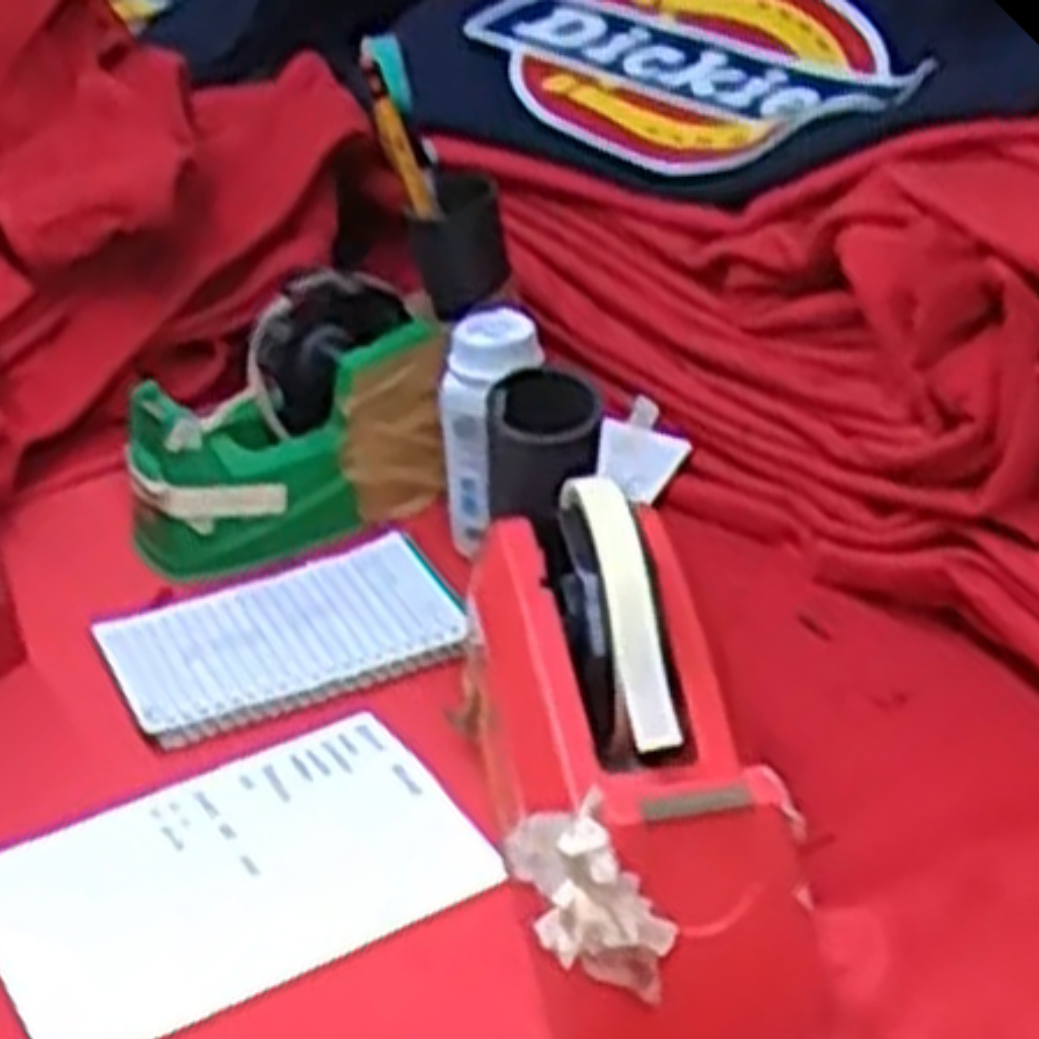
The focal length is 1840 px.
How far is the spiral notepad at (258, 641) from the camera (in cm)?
73.3
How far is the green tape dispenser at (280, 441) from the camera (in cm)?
79.0
